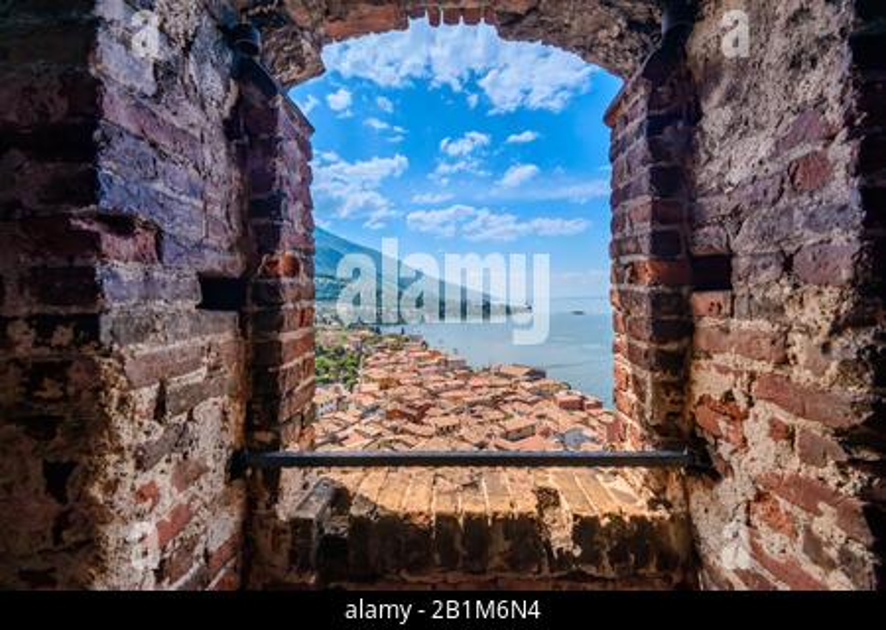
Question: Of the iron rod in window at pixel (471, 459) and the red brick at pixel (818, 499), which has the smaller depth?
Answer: The red brick

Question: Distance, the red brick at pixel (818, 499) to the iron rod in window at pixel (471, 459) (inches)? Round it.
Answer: 26 in

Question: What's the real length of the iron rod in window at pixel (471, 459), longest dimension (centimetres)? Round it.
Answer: 102 cm

